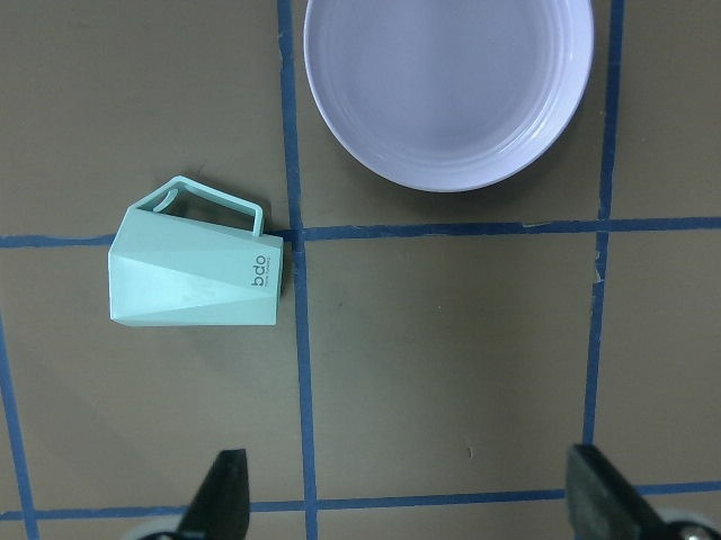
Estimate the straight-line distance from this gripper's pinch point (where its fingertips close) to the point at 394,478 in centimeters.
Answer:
32.2

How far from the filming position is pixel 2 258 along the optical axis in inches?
15.96

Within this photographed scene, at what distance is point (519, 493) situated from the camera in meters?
0.464

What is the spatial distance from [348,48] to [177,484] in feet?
1.258

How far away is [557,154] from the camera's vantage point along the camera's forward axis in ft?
1.317

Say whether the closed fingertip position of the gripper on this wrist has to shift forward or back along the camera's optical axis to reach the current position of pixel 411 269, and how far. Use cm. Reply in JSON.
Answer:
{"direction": "forward", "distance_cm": 25.7}

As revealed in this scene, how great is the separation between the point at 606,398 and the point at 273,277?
0.303 meters

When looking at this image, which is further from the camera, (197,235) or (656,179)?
(656,179)

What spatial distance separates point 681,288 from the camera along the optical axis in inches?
16.81

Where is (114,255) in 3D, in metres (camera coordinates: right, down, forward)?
(-0.159, -0.010, 0.333)

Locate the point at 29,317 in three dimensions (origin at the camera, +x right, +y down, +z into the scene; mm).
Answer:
(-266, 37, 416)

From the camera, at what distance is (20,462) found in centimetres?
44.3

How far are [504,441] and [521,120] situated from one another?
0.877 feet

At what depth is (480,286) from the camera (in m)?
0.422

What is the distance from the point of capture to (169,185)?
1.240 feet

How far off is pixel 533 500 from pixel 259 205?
0.350 meters

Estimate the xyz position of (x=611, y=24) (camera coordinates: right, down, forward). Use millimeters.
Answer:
(182, -183, 383)

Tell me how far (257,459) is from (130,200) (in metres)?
0.238

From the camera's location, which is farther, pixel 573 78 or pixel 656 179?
pixel 656 179

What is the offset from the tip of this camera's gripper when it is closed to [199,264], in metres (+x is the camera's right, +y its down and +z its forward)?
(-0.120, -0.062, 0.184)

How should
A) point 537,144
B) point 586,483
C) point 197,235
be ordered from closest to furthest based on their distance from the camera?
point 586,483 → point 197,235 → point 537,144

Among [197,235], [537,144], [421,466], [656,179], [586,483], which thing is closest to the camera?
[586,483]

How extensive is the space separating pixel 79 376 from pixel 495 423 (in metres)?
0.349

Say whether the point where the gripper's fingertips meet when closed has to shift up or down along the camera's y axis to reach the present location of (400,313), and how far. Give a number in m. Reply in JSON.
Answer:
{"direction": "up", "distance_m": 0.024}

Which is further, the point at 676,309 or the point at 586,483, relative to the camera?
the point at 676,309

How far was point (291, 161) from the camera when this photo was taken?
0.397 metres

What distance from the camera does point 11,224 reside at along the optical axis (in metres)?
0.400
